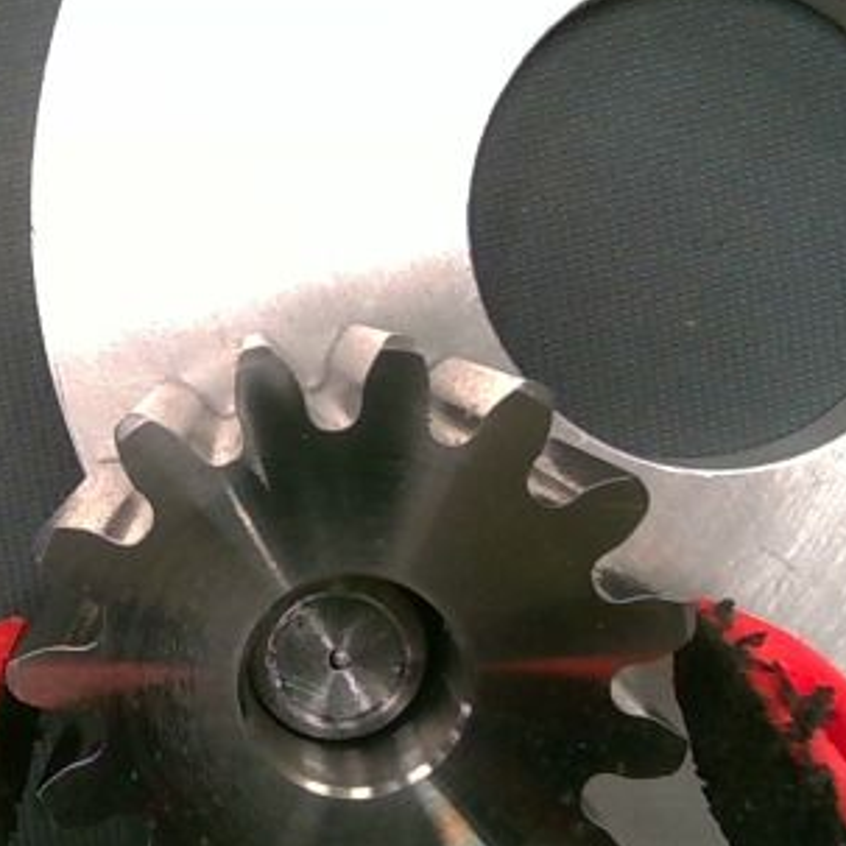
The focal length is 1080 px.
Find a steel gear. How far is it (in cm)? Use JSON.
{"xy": [330, 646], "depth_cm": 8.1}
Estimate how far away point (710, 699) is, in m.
0.09
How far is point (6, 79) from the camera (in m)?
0.11
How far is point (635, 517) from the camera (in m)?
0.08
